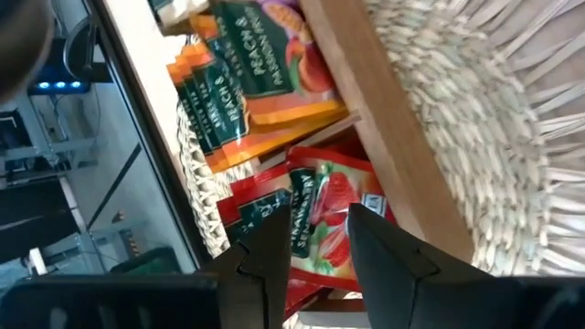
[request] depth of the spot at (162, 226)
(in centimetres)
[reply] 241.7
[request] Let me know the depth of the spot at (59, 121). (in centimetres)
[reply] 273.5
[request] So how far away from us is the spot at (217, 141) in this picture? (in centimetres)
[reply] 15.1
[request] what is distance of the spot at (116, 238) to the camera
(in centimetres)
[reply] 265.2
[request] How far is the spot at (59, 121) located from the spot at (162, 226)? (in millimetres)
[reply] 1470
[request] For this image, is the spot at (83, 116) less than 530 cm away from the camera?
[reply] yes
